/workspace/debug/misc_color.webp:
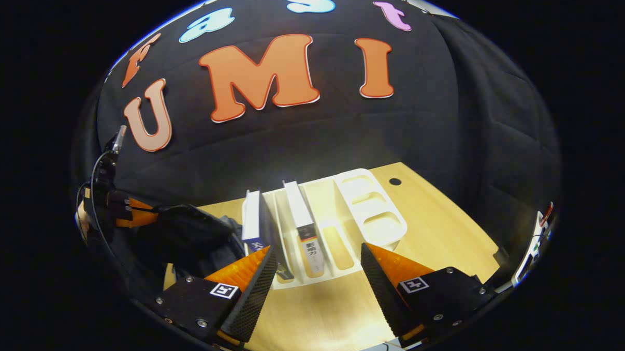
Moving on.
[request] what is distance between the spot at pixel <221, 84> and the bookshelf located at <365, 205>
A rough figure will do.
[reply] 56 centimeters
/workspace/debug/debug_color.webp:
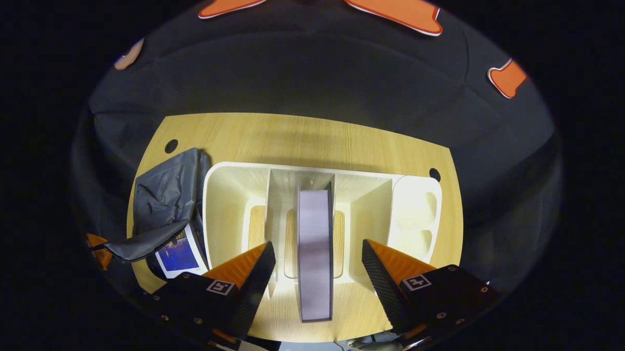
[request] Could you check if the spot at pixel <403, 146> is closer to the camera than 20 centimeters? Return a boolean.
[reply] false
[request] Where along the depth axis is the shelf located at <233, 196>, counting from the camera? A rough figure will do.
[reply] 27 centimeters
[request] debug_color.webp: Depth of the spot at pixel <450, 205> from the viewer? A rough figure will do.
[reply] 40 centimeters
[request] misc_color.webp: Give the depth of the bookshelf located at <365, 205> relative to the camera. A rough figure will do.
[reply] 37 centimeters
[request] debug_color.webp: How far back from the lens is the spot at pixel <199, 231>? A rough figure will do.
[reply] 27 centimeters
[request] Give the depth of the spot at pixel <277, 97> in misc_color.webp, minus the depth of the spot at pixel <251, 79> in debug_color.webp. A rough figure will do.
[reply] 18 centimeters
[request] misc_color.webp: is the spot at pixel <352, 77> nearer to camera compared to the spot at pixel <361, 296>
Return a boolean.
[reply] false
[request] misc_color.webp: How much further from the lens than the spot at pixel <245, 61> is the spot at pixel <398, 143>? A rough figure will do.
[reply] 33 centimeters
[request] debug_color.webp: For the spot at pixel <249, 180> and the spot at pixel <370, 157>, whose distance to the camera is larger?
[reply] the spot at pixel <370, 157>
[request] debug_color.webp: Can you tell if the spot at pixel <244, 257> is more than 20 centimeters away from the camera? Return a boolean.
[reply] false
